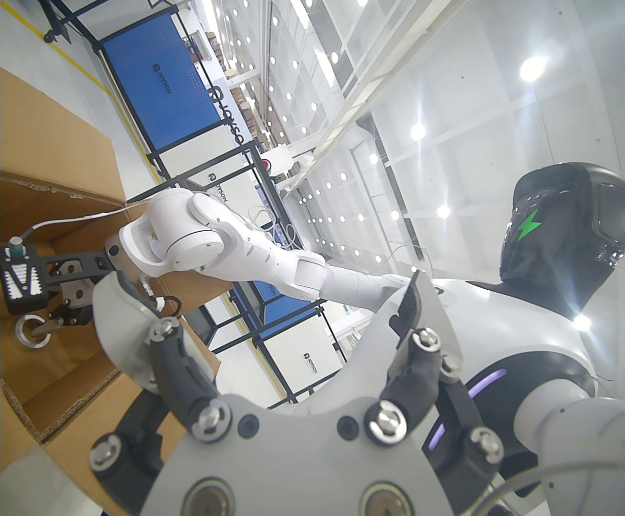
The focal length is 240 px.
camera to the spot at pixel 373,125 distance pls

I'd estimate 562.6 centimeters.

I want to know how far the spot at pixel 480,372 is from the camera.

That's 27.3 centimeters.

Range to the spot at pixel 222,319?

That's 270.4 centimeters.

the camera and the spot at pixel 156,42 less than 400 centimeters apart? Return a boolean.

true

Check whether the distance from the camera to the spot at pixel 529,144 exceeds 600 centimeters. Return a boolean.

false

